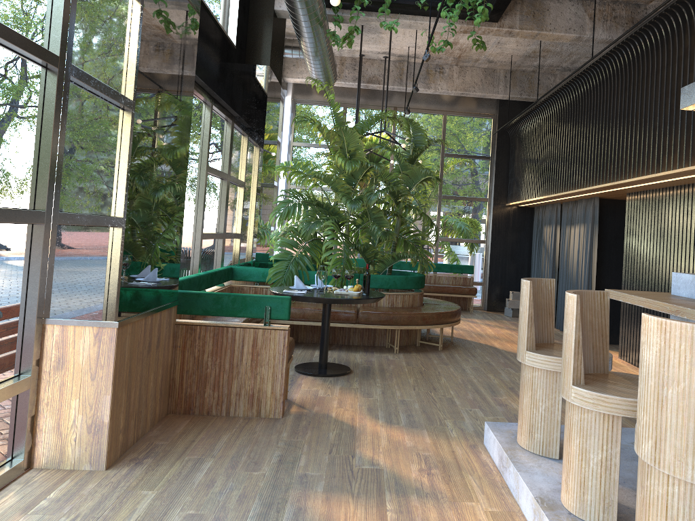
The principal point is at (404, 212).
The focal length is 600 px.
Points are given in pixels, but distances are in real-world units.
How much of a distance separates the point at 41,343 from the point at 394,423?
90.1 inches

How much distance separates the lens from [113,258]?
10.5 feet

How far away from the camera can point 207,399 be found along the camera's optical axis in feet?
13.7

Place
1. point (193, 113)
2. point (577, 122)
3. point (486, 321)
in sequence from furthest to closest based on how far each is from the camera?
point (486, 321) > point (577, 122) > point (193, 113)

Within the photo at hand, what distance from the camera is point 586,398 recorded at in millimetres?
2602

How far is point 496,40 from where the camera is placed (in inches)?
368

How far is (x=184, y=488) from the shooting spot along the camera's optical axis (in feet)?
9.88

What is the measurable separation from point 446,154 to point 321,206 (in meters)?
4.32

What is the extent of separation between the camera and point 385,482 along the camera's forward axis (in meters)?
3.24

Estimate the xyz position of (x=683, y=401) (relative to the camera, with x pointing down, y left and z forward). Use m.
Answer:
(0.59, -0.86, 1.87)

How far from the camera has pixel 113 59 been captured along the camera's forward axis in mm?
3241

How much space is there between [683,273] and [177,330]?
3.44 meters

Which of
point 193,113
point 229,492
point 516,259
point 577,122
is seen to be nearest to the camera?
point 229,492

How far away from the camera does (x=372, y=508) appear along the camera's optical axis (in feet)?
9.60

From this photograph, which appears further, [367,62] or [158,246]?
[367,62]

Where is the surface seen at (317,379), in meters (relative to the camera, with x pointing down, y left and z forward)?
(1.49, 0.77, 5.38)

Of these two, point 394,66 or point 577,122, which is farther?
point 394,66

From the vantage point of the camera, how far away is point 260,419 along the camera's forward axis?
4.16 metres

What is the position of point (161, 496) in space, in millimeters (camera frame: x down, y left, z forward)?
(1373, 1173, 2913)

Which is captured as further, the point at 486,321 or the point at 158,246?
the point at 486,321

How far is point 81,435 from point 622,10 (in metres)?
7.30

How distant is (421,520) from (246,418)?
5.86ft

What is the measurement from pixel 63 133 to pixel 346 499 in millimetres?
2413
